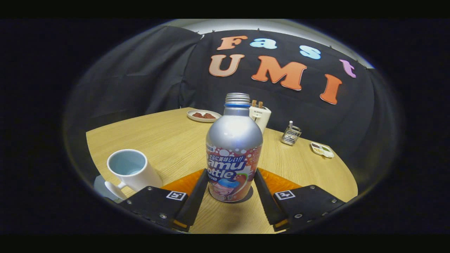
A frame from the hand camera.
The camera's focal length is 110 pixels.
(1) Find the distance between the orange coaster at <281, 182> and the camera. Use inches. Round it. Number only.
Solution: 4
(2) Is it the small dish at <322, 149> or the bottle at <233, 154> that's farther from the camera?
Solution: small dish
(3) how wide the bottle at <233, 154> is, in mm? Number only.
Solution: 59
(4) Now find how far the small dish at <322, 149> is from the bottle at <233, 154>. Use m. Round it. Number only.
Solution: 0.59
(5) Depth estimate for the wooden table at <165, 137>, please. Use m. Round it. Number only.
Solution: 0.37
